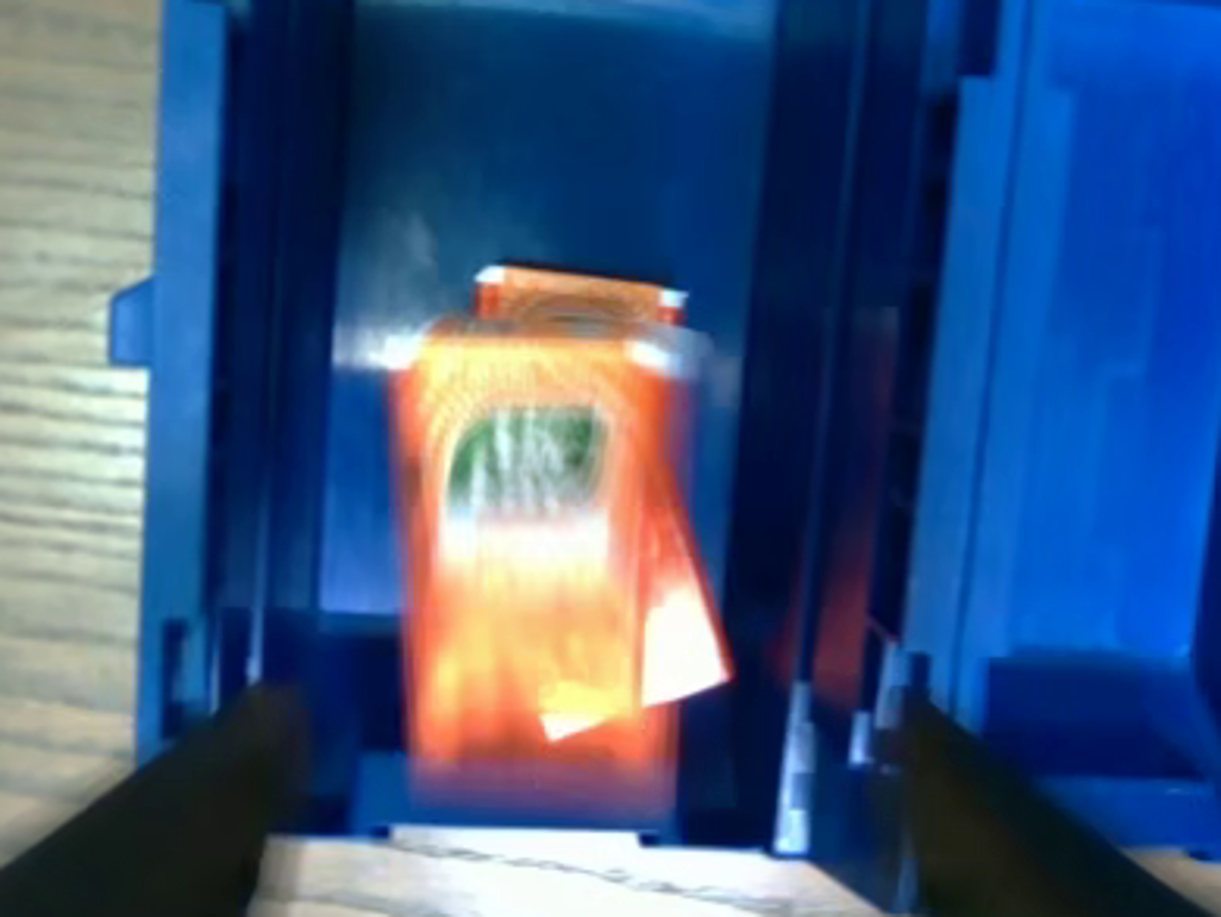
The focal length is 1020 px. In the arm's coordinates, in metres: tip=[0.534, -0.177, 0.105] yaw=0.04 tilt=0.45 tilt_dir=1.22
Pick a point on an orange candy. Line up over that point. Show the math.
Orange candy: at (540, 558)
Going straight down, the gripper lands at: (526, 594)
Gap right in the picture ~ 0.002 m
Gap up in the picture ~ 0.005 m
Picture right, in the arm's axes = (cos(yaw), sin(yaw)) = (cos(0.04), sin(0.04)) = (0.999, 0.040)
Picture up, in the arm's axes = (-sin(yaw), cos(yaw)) = (-0.040, 0.999)
Move = gap right * picture right + gap up * picture up = 0.002 * (0.999, 0.040) + 0.005 * (-0.040, 0.999) = (0.002, 0.005) m
Goal = tip + move = (0.534, -0.177) + (0.002, 0.005) = (0.536, -0.172) m
Length of the move = sqrt(0.002**2 + 0.005**2) = 0.005 m
Lined up already (within 0.02 m)? 0.005 < 0.02, so yes
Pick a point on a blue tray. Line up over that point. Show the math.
Blue tray: at (214, 276)
Going straight down, the gripper lands at: (526, 594)
Gap right in the picture ~ -0.036 m
Gap up in the picture ~ 0.044 m
Picture right, in the arm's axes = (cos(yaw), sin(yaw)) = (cos(0.04), sin(0.04)) = (0.999, 0.040)
Picture up, in the arm's axes = (-sin(yaw), cos(yaw)) = (-0.040, 0.999)
Move = gap right * picture right + gap up * picture up = -0.036 * (0.999, 0.040) + 0.044 * (-0.040, 0.999) = (-0.038, 0.043) m
Goal = tip + move = (0.534, -0.177) + (-0.038, 0.043) = (0.496, -0.134) m
Length of the move = sqrt((-0.038)**2 + 0.043**2) = 0.057 m
Lined up already (within 0.02 m)? 0.057 >= 0.02, so no
